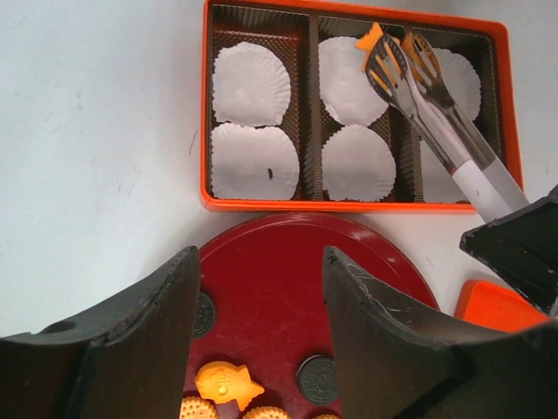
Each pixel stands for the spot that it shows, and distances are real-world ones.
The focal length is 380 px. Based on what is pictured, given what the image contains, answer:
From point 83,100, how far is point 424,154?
362 millimetres

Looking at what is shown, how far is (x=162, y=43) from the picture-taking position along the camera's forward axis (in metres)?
0.380

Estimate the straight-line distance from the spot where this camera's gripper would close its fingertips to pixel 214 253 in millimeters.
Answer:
215

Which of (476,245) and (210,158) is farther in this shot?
(210,158)

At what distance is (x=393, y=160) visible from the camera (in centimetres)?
40.0

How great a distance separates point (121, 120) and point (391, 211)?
28.1 centimetres

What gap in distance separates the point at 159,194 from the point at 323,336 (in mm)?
214

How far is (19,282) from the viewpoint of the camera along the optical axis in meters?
0.324

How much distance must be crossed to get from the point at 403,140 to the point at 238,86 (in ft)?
0.591

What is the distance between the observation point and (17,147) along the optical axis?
1.107 feet

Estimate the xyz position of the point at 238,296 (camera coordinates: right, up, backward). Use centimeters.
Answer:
(-4.0, -8.4, -36.1)

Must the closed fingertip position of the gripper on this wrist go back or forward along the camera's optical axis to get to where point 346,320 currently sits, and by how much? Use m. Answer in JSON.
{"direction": "back", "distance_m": 0.044}

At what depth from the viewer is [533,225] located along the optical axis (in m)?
0.217

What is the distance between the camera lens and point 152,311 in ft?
0.275

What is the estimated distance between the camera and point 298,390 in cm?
36.2

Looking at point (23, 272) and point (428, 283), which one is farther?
point (428, 283)

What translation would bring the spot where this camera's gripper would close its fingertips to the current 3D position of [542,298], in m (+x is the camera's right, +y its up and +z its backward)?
(0.154, -0.032, -0.063)

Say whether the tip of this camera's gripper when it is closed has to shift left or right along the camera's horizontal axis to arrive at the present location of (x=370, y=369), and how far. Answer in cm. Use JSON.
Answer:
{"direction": "right", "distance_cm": 2.7}

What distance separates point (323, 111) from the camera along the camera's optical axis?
0.402 metres

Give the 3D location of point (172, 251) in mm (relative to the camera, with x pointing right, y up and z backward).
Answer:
(-103, -41, -357)

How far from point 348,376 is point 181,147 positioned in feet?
1.021

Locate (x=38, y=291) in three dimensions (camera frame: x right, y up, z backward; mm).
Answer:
(-217, -74, -327)

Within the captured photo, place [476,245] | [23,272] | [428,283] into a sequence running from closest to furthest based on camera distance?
[476,245]
[23,272]
[428,283]

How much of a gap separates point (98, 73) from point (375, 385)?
1.267 ft

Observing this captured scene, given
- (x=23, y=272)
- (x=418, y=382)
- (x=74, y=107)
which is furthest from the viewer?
(x=74, y=107)
